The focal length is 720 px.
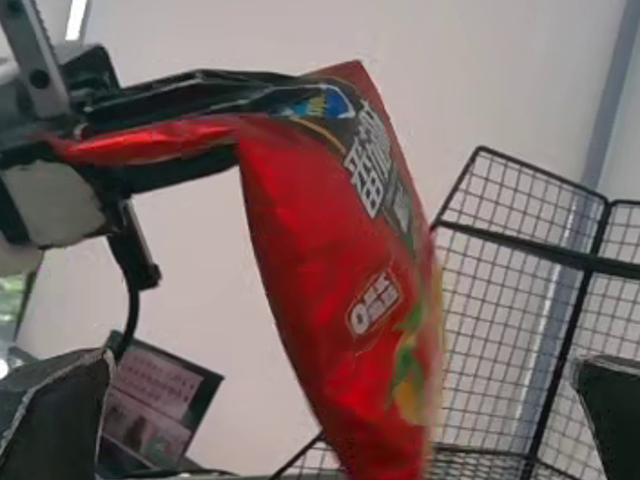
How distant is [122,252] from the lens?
25.3cm

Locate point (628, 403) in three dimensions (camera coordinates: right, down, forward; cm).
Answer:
(3.9, 2.1, 9.1)

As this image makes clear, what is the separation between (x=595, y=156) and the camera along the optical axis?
88.8 cm

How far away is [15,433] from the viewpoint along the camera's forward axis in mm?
68

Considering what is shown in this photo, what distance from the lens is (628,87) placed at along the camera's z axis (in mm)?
885

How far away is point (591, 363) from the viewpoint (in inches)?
3.97

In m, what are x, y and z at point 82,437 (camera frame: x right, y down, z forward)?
(-0.030, 0.025, 0.087)

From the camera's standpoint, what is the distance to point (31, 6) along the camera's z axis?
0.206 m

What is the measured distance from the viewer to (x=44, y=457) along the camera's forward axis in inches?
2.87

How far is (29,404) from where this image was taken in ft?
0.240

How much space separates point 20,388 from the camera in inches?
3.01
